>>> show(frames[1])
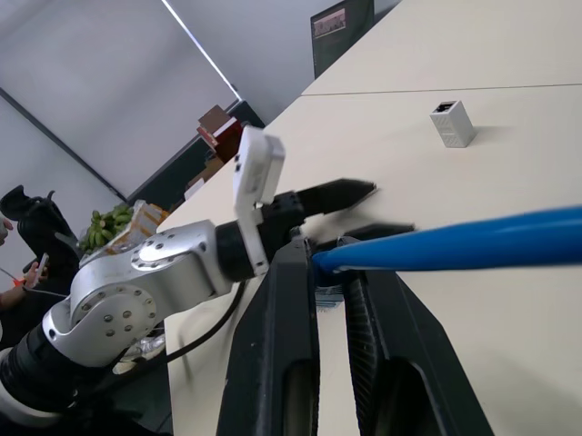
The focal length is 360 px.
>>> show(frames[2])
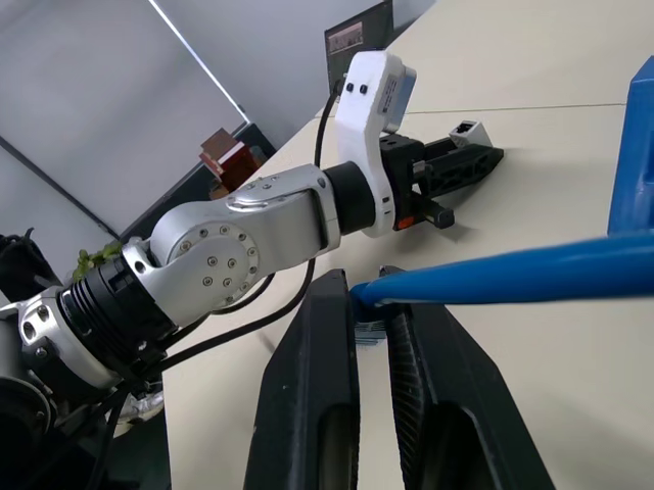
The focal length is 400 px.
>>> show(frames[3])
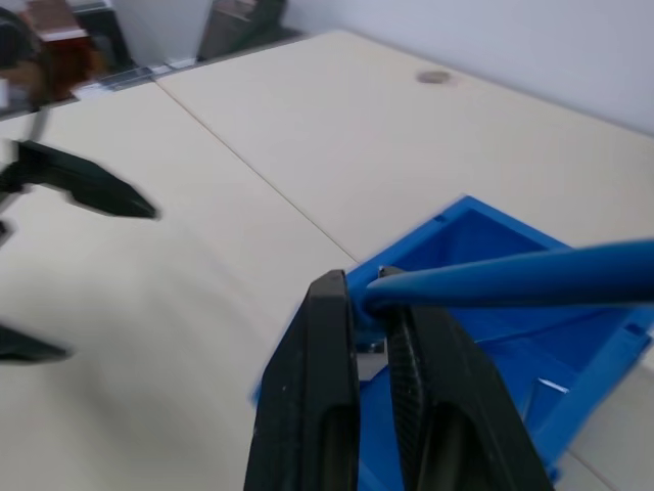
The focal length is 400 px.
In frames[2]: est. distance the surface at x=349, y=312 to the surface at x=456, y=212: 24.1 centimeters.
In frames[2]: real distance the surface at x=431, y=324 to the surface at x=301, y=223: 19.0 centimeters.
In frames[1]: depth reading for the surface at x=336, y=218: 33.4 centimeters.
